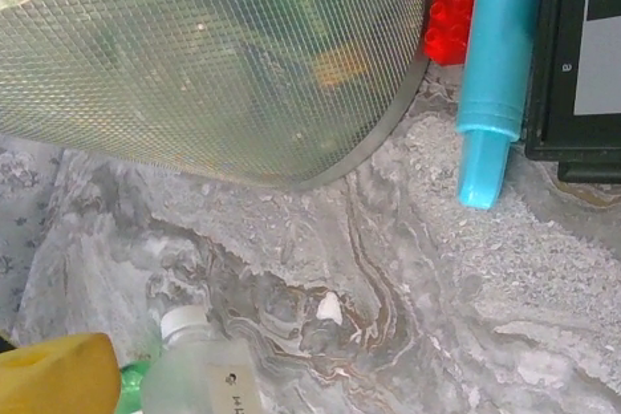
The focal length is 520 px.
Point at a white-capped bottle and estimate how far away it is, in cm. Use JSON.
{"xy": [199, 404], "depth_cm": 29.5}
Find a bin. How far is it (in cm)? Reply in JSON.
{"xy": [208, 13], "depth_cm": 20.9}
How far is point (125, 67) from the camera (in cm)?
20.8
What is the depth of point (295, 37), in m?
0.242
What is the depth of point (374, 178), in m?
0.320
